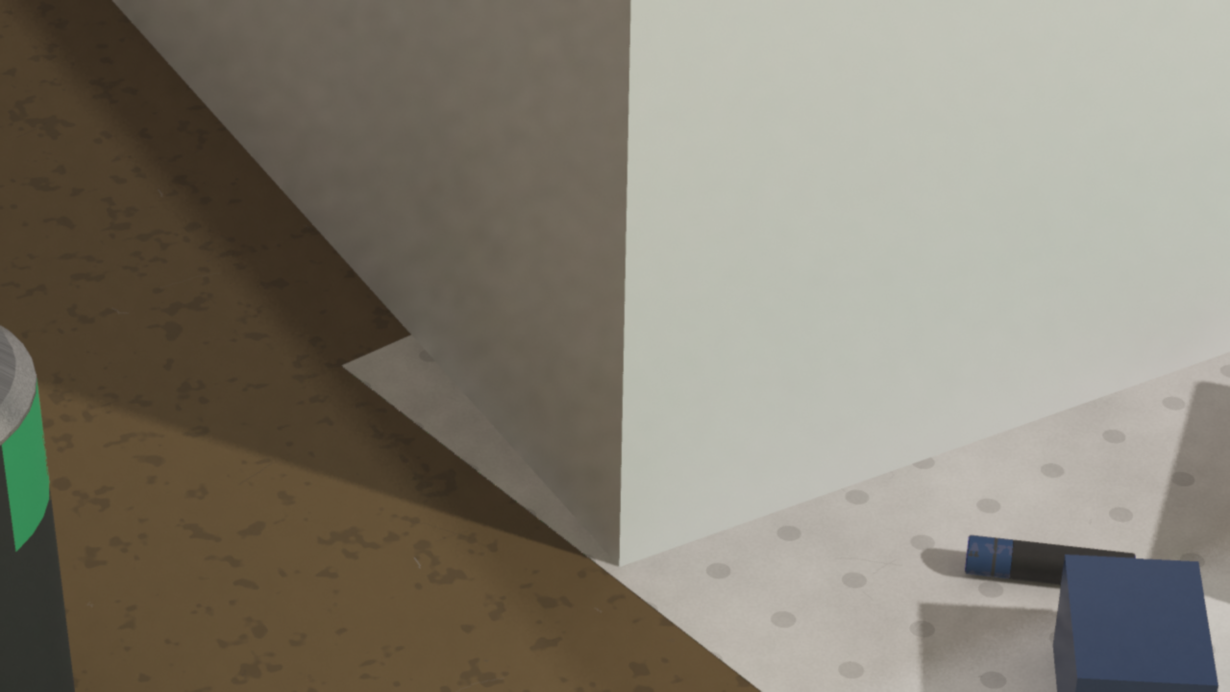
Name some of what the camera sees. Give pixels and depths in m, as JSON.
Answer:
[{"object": "block", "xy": [1132, 627], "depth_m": 0.704}]

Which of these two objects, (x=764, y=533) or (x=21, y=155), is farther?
(x=21, y=155)

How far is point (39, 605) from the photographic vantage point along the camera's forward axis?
66.7cm

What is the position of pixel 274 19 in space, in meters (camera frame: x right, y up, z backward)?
(-0.104, 0.100, -0.883)

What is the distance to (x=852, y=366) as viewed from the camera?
77.3 cm

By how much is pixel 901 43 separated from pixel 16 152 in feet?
1.12

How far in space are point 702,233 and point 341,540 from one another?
136 mm

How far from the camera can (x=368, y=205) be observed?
856 mm

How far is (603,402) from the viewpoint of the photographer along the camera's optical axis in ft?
2.45

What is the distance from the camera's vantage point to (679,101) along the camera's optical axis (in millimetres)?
694

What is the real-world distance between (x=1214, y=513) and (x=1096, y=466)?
0.118 feet

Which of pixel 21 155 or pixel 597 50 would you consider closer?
pixel 597 50

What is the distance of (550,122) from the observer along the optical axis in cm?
72.8

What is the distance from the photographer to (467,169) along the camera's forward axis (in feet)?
2.57

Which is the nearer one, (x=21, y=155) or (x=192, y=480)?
(x=192, y=480)

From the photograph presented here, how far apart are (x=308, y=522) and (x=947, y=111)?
0.20 meters

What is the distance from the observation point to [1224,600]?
0.76m

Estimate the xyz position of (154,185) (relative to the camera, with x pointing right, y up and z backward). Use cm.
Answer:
(-14.7, 5.1, -92.1)
